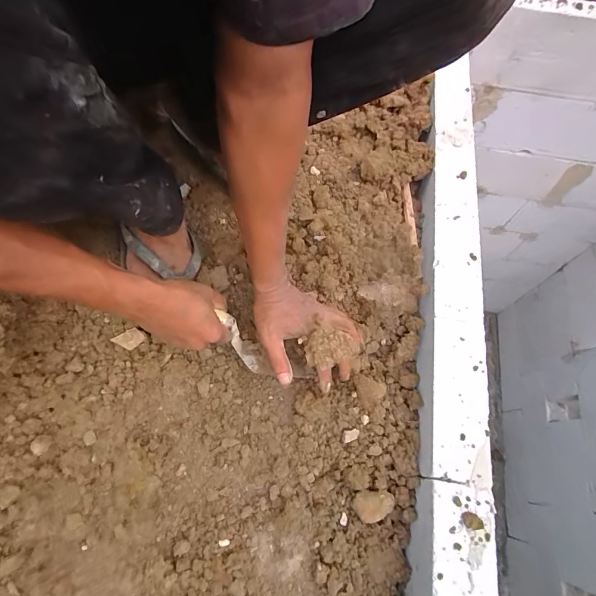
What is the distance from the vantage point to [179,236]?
0.54 meters

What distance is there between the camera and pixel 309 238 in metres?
0.61

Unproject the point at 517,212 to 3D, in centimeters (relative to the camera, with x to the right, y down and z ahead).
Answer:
(84.1, -32.9, 143.1)

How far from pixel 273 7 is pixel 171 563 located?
0.56 meters

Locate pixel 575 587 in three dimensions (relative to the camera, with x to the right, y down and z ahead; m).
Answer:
(0.978, 1.022, 1.313)

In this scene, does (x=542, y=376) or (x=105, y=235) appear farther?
(x=542, y=376)

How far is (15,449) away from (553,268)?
6.634 ft

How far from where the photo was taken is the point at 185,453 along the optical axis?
499 millimetres

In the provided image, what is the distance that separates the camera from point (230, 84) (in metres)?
0.32

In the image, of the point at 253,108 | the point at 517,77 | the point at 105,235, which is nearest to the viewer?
the point at 253,108

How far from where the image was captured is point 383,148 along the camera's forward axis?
2.236ft

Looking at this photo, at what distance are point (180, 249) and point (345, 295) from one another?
0.26 meters

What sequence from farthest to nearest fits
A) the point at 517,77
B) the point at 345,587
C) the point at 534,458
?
1. the point at 534,458
2. the point at 517,77
3. the point at 345,587

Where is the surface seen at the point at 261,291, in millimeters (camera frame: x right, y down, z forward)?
(-46, -9, 471)

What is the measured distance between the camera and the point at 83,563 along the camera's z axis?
1.386 ft

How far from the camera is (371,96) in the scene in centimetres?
40.4

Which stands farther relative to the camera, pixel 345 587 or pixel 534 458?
pixel 534 458

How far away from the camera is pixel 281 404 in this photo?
1.746ft

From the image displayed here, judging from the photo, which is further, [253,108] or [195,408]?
[195,408]

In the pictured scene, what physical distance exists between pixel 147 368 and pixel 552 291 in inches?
72.48

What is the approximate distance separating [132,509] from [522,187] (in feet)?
4.76

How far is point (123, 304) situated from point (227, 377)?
0.20m

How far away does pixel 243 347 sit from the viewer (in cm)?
51.7
